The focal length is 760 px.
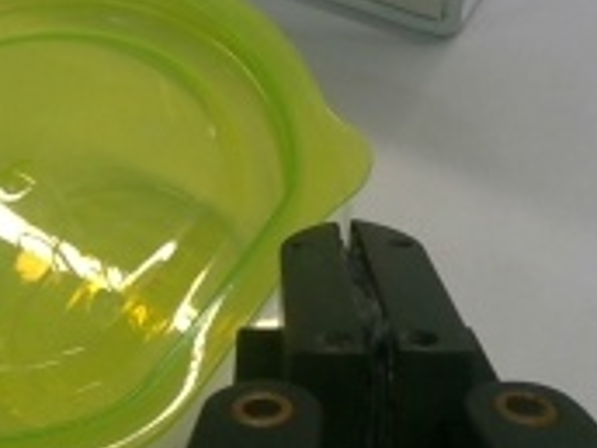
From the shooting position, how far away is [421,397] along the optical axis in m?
0.08

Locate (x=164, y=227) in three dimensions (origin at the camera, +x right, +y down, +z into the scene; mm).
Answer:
(-28, 1, 159)

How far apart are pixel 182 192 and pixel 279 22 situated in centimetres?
8.2

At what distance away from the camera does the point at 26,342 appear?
0.484 ft

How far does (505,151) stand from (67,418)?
0.12m

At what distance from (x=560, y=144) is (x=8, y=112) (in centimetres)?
13.5

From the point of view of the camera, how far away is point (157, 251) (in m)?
0.16

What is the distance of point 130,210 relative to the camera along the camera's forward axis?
0.16 meters

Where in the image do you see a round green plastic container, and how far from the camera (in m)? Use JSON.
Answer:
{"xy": [15, 227], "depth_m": 0.159}

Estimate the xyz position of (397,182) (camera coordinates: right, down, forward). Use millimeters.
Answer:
(25, -11, 194)

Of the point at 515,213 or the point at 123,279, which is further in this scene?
the point at 515,213

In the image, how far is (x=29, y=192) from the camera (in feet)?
0.53

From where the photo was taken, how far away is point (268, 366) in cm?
8.7

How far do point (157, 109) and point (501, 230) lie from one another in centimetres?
8.7

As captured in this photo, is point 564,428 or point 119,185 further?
point 119,185

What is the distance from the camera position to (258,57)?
164mm

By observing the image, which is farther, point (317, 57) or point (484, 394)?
point (317, 57)

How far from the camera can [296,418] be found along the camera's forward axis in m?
0.07
